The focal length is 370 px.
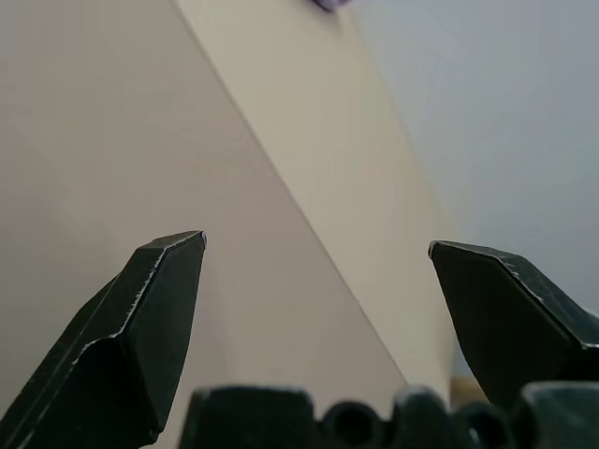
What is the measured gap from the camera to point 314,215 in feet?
1.097

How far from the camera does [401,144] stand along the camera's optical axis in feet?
2.162

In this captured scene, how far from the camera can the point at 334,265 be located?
1.114 feet

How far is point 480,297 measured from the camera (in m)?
0.078

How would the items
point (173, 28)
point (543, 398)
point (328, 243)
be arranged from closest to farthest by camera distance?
1. point (543, 398)
2. point (173, 28)
3. point (328, 243)

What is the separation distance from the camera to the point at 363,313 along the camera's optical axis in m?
0.358

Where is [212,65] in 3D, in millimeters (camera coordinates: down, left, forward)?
(-120, 64, 280)

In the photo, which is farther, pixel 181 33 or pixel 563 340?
pixel 181 33

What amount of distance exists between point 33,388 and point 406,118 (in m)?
0.651

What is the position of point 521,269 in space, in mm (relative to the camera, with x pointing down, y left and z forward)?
(9, -43, 70)

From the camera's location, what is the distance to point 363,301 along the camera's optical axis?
36.4cm

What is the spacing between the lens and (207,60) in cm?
27.6

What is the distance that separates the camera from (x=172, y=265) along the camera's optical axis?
0.076 meters

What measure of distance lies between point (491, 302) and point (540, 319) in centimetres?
1.2

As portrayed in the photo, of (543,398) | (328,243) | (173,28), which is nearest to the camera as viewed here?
(543,398)

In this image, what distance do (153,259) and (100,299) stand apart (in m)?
0.012

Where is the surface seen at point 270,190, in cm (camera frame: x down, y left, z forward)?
(-2.6, 2.1, 29.2)

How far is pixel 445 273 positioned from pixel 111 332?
7.6 centimetres

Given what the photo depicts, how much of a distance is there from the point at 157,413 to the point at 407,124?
0.641 m

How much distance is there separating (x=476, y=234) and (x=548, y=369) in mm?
699

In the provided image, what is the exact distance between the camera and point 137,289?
65 millimetres

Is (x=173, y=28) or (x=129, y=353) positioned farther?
(x=173, y=28)

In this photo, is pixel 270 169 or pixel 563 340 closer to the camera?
pixel 563 340
